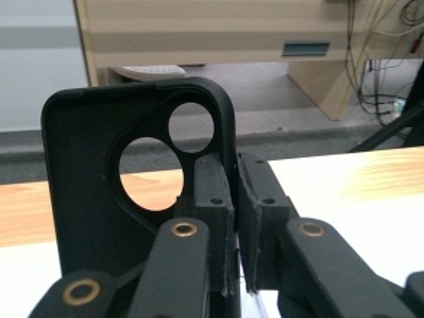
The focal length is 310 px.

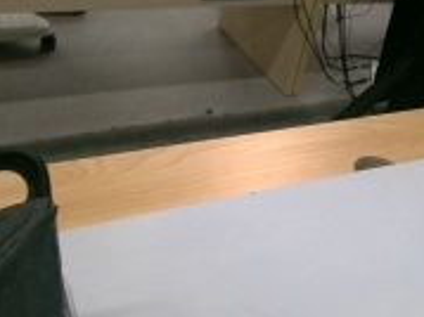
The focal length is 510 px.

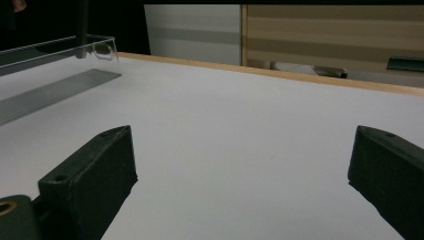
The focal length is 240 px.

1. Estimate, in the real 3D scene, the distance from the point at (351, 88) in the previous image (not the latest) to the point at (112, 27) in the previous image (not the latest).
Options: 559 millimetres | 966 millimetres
966 millimetres
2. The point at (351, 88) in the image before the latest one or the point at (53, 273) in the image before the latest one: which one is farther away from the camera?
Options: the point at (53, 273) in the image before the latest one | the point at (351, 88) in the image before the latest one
the point at (351, 88) in the image before the latest one
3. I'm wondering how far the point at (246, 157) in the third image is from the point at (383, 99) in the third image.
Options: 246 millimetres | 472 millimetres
246 millimetres
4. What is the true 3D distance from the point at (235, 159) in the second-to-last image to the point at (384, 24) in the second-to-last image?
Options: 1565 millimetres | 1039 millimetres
1565 millimetres
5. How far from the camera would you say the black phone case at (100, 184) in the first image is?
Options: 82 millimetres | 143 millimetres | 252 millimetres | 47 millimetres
143 millimetres
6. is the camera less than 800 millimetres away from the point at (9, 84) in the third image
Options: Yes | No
Yes
